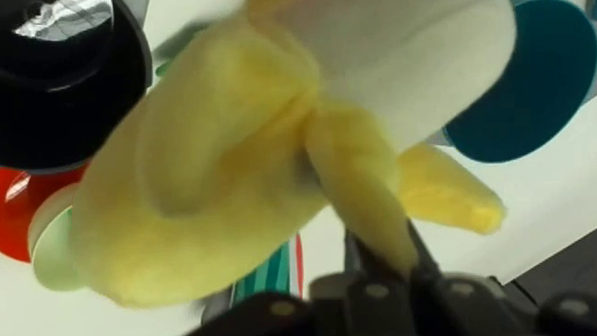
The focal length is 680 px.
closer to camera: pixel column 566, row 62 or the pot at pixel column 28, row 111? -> the pot at pixel column 28, row 111
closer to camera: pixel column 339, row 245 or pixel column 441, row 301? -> pixel column 441, row 301
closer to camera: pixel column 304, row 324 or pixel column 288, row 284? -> pixel column 304, row 324
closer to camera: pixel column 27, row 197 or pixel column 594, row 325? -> pixel column 594, row 325
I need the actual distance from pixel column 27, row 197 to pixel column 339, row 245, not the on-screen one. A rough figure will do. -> roughly 10 inches
